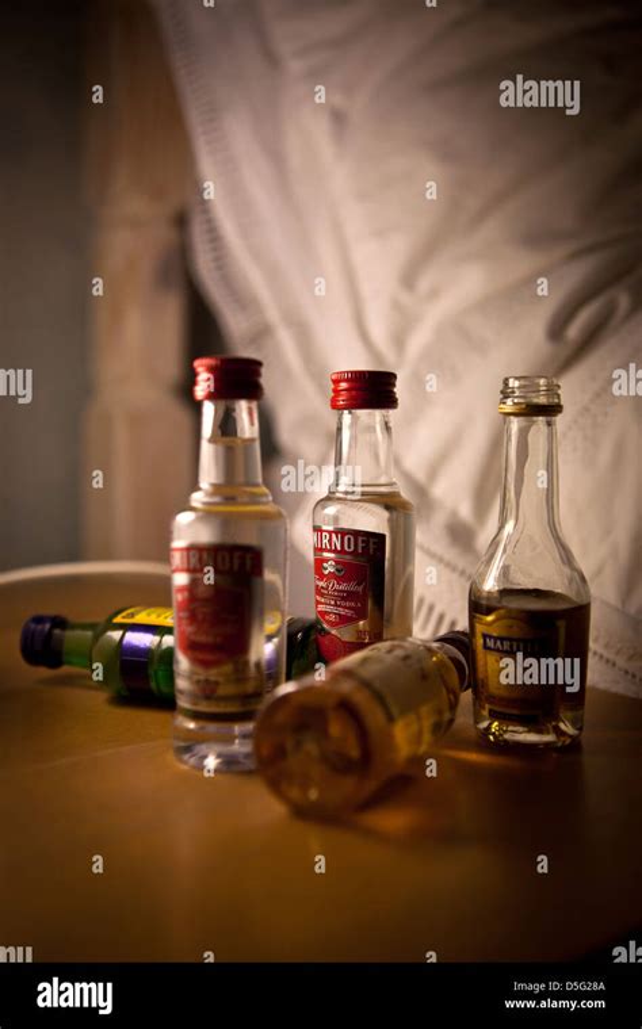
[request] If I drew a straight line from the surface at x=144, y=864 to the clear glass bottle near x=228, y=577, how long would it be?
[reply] 3.1 inches.
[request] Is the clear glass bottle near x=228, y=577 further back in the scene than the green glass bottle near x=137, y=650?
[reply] Nope.
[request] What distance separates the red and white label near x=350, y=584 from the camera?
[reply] 15.8 inches.
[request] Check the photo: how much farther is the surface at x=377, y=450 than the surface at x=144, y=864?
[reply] 3.6 inches.
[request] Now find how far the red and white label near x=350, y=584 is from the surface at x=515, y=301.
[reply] 5.1 inches.
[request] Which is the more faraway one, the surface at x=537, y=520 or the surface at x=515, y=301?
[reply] The surface at x=515, y=301.
